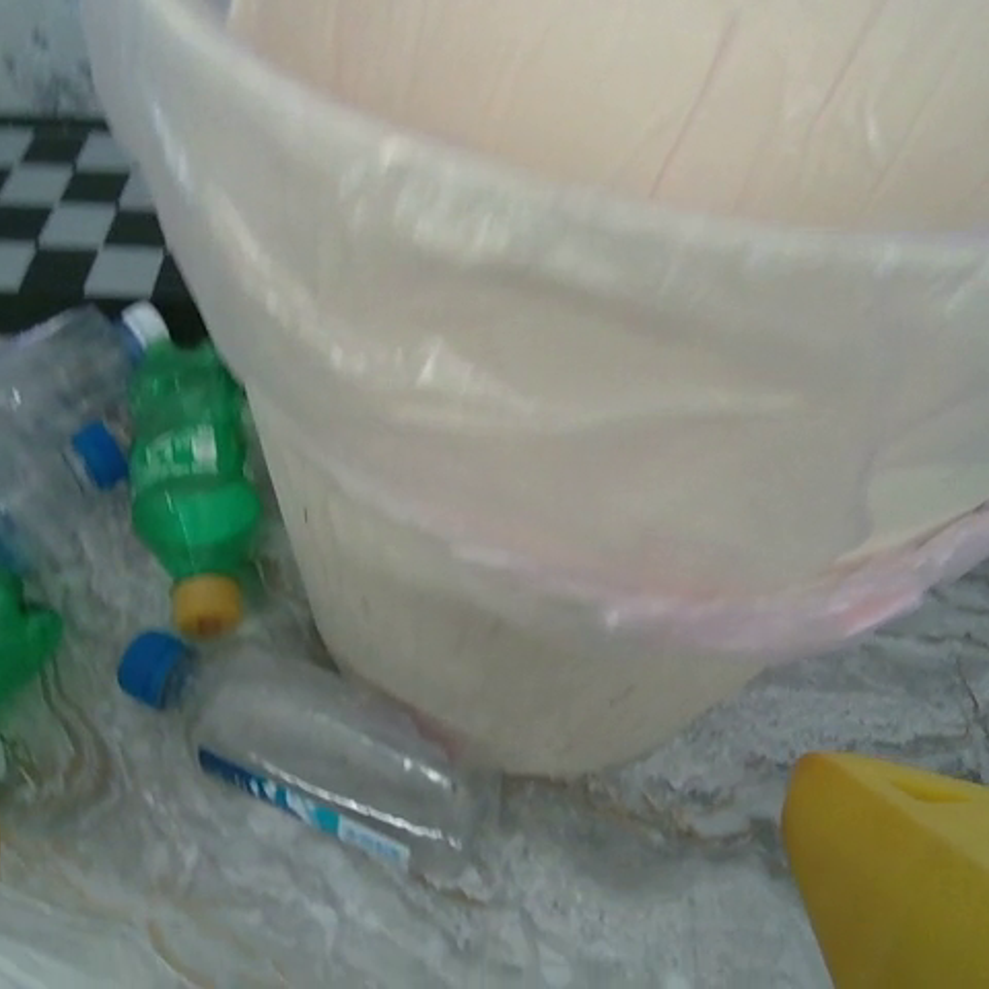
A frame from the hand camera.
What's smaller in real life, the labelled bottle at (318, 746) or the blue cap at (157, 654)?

the blue cap

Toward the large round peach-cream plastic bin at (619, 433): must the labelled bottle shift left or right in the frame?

right

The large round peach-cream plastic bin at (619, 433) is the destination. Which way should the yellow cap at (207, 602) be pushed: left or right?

right

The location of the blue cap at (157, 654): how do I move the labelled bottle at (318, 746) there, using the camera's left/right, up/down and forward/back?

7.0 centimeters to the left, 2.9 centimeters up, 3.0 centimeters forward

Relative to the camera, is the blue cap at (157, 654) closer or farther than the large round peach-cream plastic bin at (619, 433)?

farther

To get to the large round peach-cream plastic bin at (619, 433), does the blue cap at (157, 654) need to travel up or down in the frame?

up

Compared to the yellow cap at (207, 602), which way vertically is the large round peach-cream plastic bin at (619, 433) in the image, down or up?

up

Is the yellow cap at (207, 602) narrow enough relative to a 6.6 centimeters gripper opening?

yes

